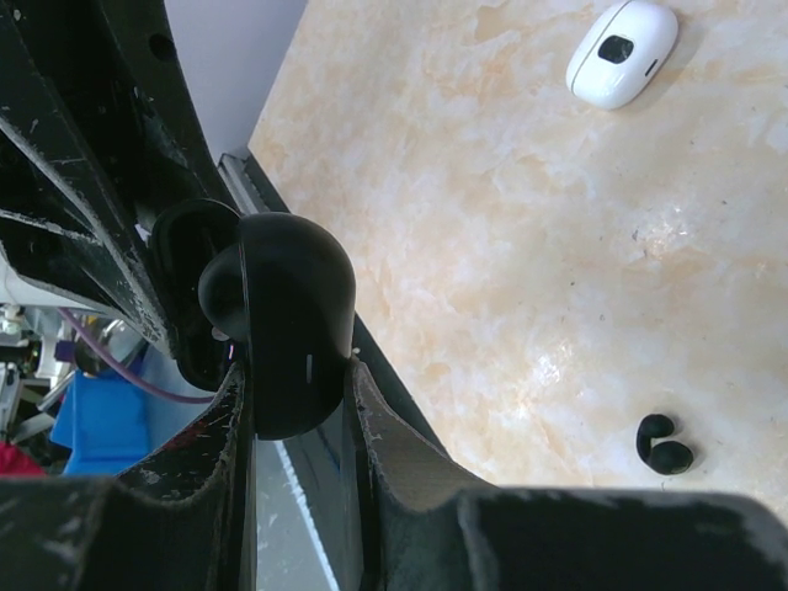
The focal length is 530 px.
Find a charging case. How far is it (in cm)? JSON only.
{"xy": [622, 52], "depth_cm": 27.3}
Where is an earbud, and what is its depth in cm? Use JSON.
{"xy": [666, 456], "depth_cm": 23.9}
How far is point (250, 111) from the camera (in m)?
0.769
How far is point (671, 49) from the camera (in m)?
0.275
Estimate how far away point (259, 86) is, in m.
0.753
